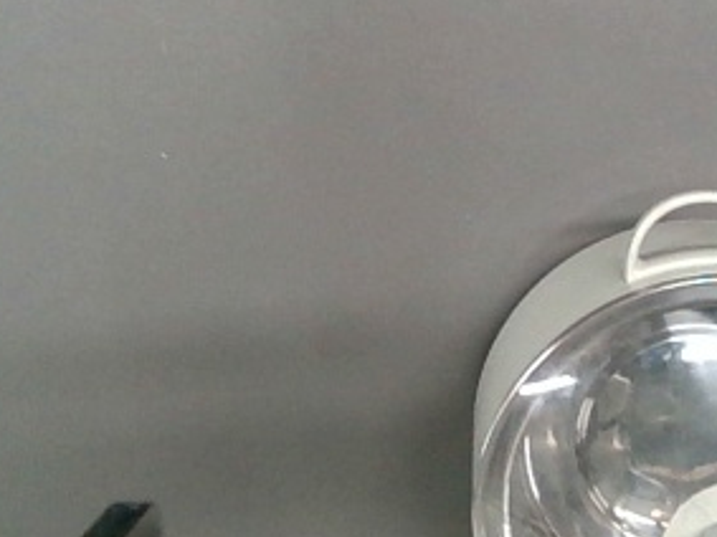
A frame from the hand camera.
Q: Estimate the distance between the camera and the point at (350, 8). In centimeters, please.
A: 55 centimeters
Q: The point at (302, 282) — depth (centimeters)?
A: 59 centimeters
Q: In this picture, how far from the camera is the point at (34, 325) (centimeters)?
A: 63 centimeters
Q: I want the one farther from the camera, the point at (540, 284) or the point at (687, 282).
A: the point at (540, 284)
Q: Tell me how far into the scene the point at (480, 178) sits, measured from the camera. In centimeters, please.
A: 56 centimeters
Q: the point at (447, 3) further than 20 centimeters from cam
(Y/N)
A: Y
Q: Judging from the image, how far is the point at (480, 178) from the point at (350, 8) (centimeters)?
A: 12 centimeters
